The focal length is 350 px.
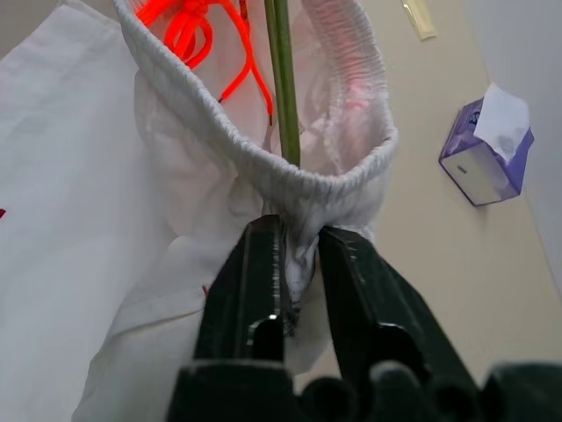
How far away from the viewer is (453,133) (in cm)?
44.7

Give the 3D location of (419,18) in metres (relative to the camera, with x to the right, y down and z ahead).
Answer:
(0.202, -0.269, 0.484)

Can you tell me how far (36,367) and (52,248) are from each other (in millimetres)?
65

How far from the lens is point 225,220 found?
13.3cm

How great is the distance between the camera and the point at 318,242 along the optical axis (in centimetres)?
8.9

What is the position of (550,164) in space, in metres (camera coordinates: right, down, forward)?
(0.396, -0.064, 0.494)

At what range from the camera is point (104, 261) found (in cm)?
21.5

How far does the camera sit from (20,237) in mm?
194

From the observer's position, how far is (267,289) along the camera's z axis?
0.213 ft

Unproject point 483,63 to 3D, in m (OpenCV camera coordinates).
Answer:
(0.328, -0.230, 0.542)

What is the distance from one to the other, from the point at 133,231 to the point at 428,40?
48.1 cm

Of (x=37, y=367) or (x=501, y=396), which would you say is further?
(x=37, y=367)

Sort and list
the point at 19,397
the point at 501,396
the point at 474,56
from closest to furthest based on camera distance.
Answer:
the point at 501,396 → the point at 19,397 → the point at 474,56

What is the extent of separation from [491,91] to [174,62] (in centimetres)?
47.4

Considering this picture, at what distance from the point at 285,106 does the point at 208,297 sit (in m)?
0.077

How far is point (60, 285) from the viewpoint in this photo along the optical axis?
200mm

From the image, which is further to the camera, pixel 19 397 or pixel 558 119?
pixel 558 119

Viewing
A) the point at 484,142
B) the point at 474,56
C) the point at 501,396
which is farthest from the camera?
the point at 474,56

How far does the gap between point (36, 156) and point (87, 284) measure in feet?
0.273

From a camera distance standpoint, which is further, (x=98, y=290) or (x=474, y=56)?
(x=474, y=56)

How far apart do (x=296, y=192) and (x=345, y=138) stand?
50mm

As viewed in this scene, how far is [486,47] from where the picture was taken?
534mm

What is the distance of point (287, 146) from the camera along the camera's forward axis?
0.383 ft
